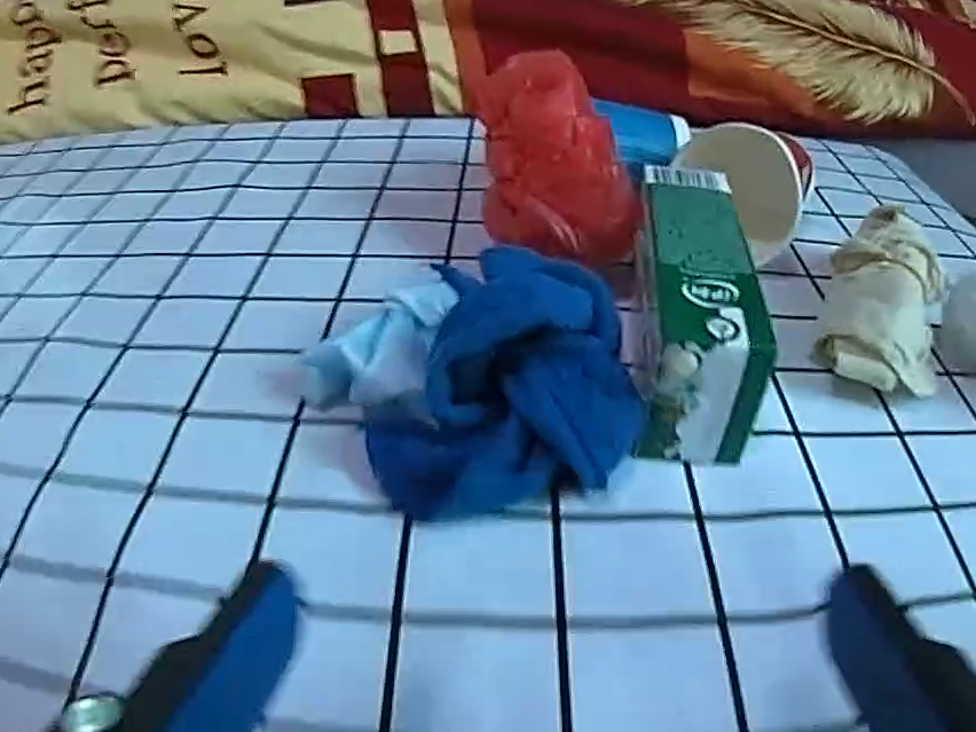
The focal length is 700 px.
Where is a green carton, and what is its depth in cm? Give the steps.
Location: (702, 308)
Opposite edges: (647, 314), (769, 316)
Span in the image = sqrt((769 - 647)^2 + (316 - 314)^2) = 122 px
Physical span ≈ 4.0 cm
Depth = focal length * physical span / span in the image = 700 * 4.0 / 122 = 23.0 cm
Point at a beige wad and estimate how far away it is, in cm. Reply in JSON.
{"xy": [880, 314], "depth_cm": 25.7}
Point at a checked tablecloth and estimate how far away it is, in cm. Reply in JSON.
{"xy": [4, 400], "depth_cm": 22.8}
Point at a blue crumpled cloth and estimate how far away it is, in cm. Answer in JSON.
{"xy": [508, 377], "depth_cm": 20.1}
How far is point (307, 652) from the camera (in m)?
0.171
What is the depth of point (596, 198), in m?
0.276
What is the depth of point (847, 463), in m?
0.240
